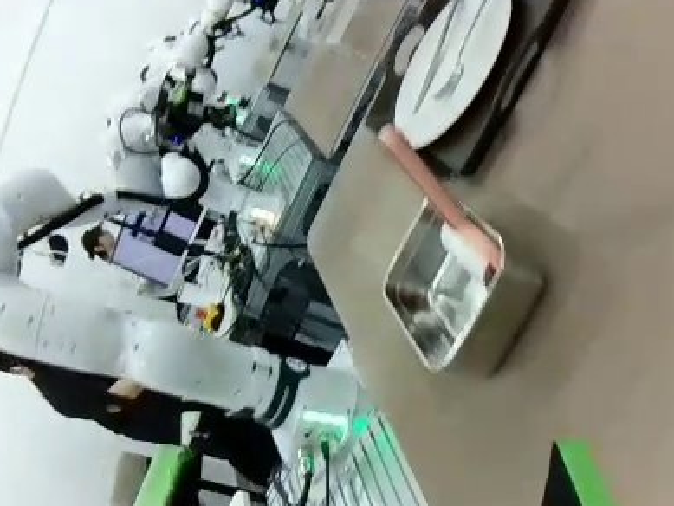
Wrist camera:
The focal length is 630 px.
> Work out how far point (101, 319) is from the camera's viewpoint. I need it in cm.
91.9cm
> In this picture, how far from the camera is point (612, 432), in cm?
37.7cm
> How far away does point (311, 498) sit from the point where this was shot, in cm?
106.0cm
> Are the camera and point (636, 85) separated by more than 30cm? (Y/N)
Y
